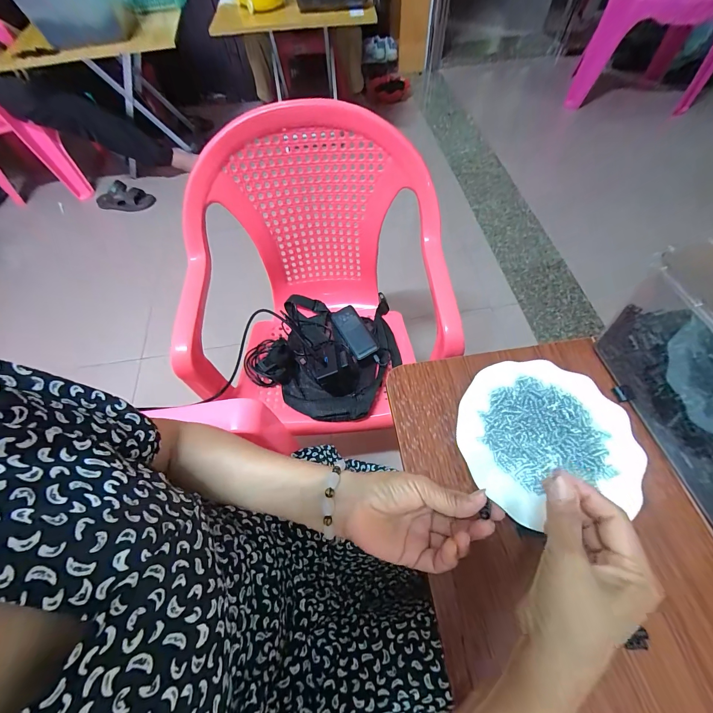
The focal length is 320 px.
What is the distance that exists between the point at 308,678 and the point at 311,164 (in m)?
0.719

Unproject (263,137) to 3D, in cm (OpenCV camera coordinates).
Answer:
(-14.8, -35.1, 51.0)

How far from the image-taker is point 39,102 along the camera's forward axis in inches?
41.25

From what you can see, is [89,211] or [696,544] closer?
[696,544]

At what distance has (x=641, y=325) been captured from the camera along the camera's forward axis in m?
0.363

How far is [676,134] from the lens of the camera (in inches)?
61.18

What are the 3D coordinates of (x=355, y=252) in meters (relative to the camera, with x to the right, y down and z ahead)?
(-0.001, -0.219, 0.670)

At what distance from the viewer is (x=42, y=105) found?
1.055 metres

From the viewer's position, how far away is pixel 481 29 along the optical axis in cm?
188.3

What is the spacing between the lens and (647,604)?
19.8cm

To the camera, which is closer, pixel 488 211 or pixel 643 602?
pixel 643 602

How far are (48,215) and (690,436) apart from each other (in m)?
2.051

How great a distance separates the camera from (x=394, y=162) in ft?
1.776

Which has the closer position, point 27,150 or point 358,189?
point 358,189

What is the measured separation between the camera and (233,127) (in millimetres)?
487

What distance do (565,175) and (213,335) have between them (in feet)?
7.177

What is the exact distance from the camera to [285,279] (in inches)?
27.86

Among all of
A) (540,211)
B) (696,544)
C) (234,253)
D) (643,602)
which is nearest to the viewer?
(643,602)

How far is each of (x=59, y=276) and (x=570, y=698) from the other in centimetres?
200.1

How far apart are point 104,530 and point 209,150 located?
1.720 ft

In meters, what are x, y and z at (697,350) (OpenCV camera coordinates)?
(0.404, -0.007, 0.377)

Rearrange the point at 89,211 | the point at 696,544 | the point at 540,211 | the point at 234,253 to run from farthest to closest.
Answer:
the point at 540,211 > the point at 89,211 > the point at 234,253 > the point at 696,544

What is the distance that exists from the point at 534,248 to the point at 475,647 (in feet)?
4.140
